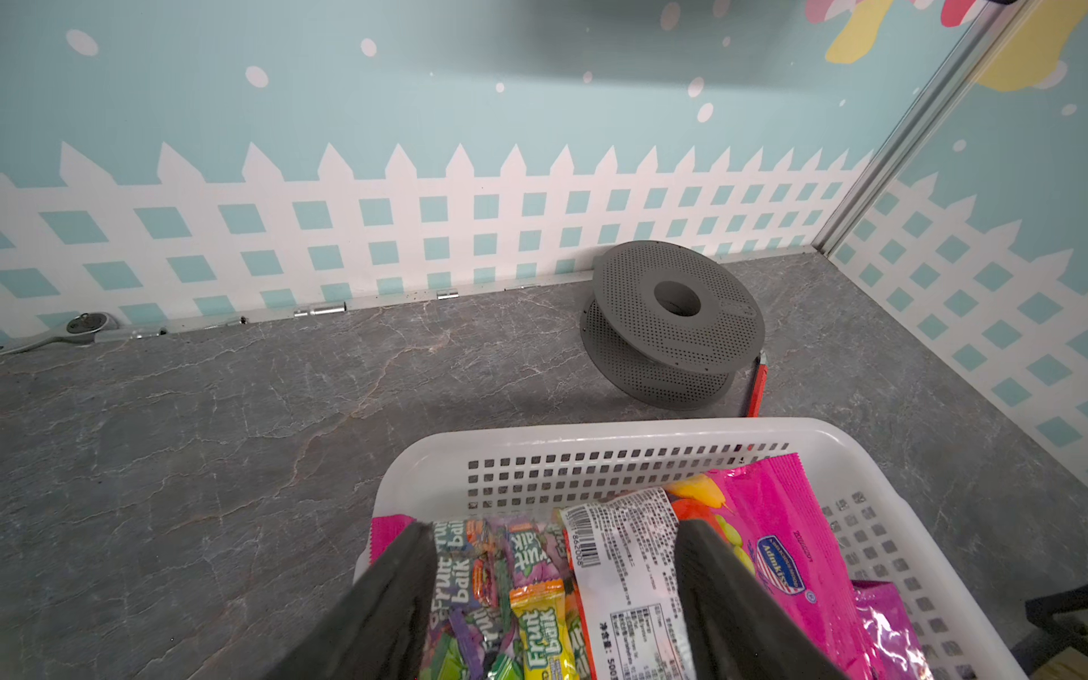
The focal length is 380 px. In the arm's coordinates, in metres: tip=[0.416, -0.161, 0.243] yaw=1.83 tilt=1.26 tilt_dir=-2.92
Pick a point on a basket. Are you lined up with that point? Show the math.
Basket: at (538, 468)
Spot straight below the gripper: (517, 628)
Gap right in the image ≈ 0.012 m
Gap up in the image ≈ 0.091 m
Image right, in the arm's axes = (cos(yaw), sin(yaw)) = (cos(1.83), sin(1.83)) = (-0.256, 0.967)
Image up, in the arm's axes = (-sin(yaw), cos(yaw)) = (-0.967, -0.256)
Move = gap right × image right + gap up × image up = 0.012 × (-0.256, 0.967) + 0.091 × (-0.967, -0.256) = (-0.091, -0.012) m
Target = tip + move = (0.416, -0.161) + (-0.091, -0.012) = (0.325, -0.173) m
Length of the move = √((-0.091)² + (-0.012)²) = 0.092 m
Lined up (within 0.02 m)? 0.092 ≥ 0.02, so no
